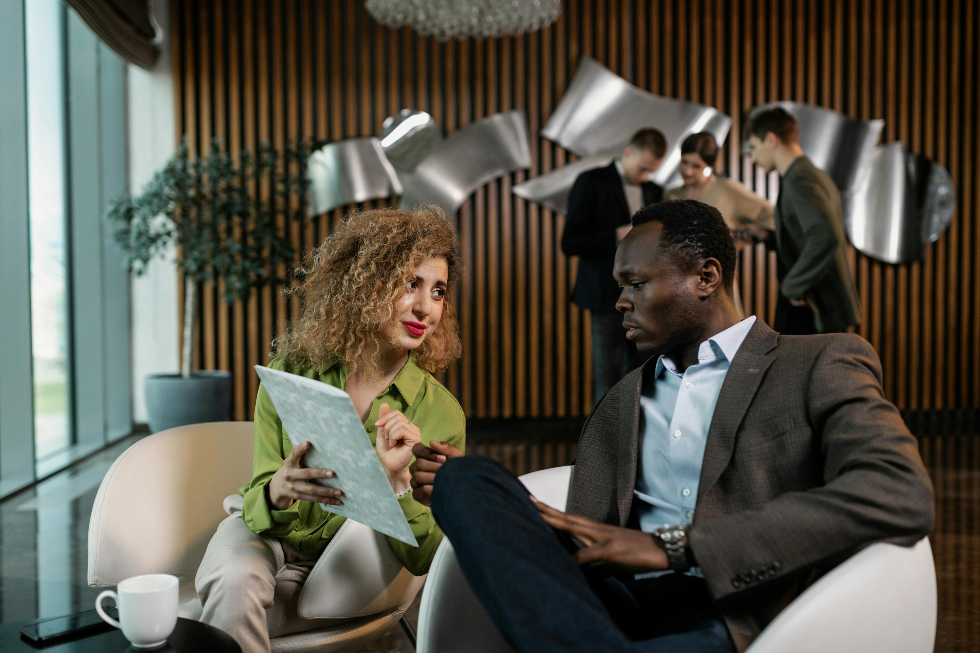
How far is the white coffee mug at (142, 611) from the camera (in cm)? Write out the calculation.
Edge pixels: (95, 605), (178, 605)
Real size across the line of sight ≈ 12.5 cm
Size in pixels = 178 - 95 = 83 px
Focal length ≈ 780 px
Distance from the camera = focal length * real size / size in pixels = 780 * 12.5 / 83 = 117.5 cm
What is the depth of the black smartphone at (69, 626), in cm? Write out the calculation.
Edge pixels: (22, 638), (118, 614)
Real size across the line of sight ≈ 16.6 cm
Size in pixels = sqrt((118 - 22)^2 + (638 - 614)^2) = 99 px
Distance from the camera = focal length * real size / size in pixels = 780 * 16.6 / 99 = 130.8 cm
